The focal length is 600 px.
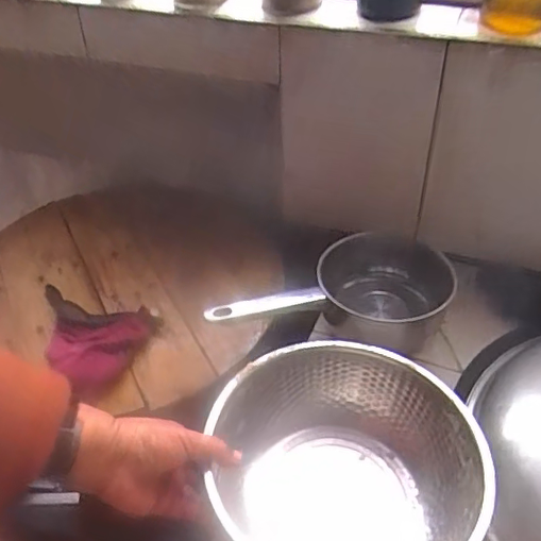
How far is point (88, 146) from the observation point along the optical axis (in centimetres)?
97.0

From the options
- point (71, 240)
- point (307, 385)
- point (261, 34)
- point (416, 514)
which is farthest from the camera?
point (71, 240)

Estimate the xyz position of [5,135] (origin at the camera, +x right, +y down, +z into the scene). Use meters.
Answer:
(-0.454, -0.231, 1.004)

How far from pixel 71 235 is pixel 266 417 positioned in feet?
1.408

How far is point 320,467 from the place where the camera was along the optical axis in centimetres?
61.4

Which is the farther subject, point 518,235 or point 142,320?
point 518,235

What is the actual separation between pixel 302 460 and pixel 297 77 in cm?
51.0

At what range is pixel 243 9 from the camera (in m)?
0.737

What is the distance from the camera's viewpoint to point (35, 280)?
2.643 ft

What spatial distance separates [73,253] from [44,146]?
0.265 m

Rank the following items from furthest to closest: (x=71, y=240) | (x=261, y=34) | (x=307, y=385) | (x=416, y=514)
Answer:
(x=71, y=240) > (x=261, y=34) > (x=307, y=385) > (x=416, y=514)

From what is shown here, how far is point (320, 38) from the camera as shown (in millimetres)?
738

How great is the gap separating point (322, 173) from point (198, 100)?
0.250 meters

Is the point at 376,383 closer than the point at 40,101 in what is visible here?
Yes

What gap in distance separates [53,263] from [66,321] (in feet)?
0.456

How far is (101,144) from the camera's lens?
961 millimetres

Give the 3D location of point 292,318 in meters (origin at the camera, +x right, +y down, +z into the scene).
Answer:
(0.028, 0.060, 0.758)

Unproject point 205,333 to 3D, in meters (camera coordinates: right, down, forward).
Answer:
(-0.080, 0.077, 0.731)

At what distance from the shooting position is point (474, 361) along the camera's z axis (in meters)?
0.706

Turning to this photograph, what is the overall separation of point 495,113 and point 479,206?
6.67 inches

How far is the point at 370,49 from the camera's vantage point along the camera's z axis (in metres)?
0.724

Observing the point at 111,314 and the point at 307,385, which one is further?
the point at 111,314

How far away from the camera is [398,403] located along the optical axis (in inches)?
24.48
